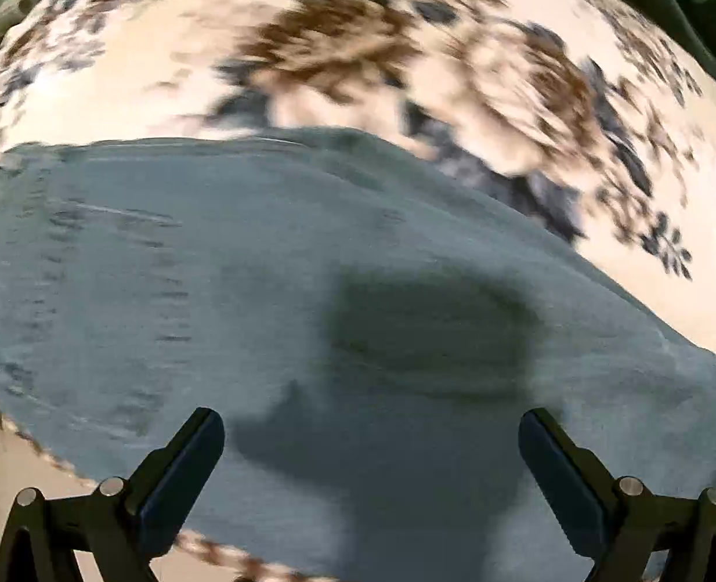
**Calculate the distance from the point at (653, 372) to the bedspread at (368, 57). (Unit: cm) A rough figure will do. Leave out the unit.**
32

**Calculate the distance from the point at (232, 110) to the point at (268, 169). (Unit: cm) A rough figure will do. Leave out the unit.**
6

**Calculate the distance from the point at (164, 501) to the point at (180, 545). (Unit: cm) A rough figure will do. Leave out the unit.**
16

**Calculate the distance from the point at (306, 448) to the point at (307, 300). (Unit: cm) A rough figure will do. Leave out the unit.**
8

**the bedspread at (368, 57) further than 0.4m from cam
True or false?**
False.

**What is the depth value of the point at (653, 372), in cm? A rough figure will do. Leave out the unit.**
19

